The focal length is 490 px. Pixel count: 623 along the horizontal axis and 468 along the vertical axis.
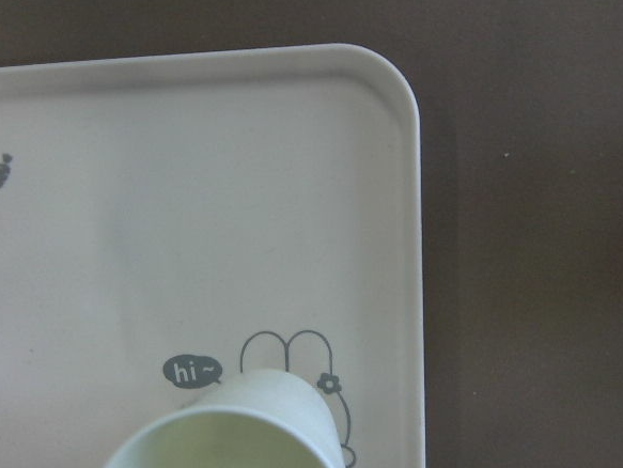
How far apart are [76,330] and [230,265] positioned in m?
0.082

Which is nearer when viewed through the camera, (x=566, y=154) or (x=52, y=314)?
(x=566, y=154)

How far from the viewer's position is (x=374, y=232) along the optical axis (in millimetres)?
216

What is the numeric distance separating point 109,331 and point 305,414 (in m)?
0.104

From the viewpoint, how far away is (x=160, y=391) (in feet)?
0.755

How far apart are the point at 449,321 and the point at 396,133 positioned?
0.276 ft

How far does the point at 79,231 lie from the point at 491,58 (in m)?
0.200

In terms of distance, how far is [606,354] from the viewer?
20.9cm

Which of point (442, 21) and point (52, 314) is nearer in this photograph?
point (442, 21)

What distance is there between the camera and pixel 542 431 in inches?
8.38

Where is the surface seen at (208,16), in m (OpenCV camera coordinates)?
(-0.046, -0.098, 0.222)

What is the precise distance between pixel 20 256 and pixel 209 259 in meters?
0.094

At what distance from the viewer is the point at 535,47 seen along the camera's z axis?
0.207 metres

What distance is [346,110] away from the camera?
0.705 feet

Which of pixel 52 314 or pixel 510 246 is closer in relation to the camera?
pixel 510 246

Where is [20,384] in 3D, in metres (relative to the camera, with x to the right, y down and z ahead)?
(-0.142, 0.073, 0.238)

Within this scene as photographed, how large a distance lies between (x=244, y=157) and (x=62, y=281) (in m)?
0.106

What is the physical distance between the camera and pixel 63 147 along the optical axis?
0.230 metres

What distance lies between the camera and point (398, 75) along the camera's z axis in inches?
8.04

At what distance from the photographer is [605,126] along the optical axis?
205 millimetres

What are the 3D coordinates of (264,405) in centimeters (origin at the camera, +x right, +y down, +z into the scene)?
(-1.8, 6.4, 18.4)
